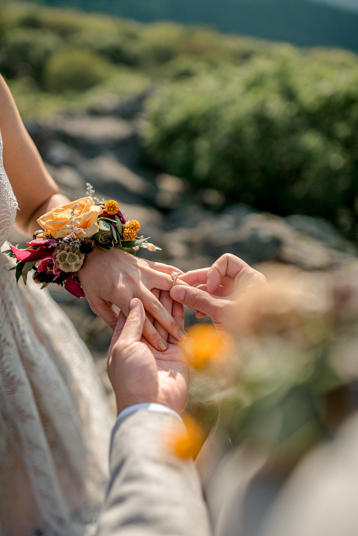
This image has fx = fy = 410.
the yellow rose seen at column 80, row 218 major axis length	75 mm
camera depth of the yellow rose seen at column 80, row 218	473 mm
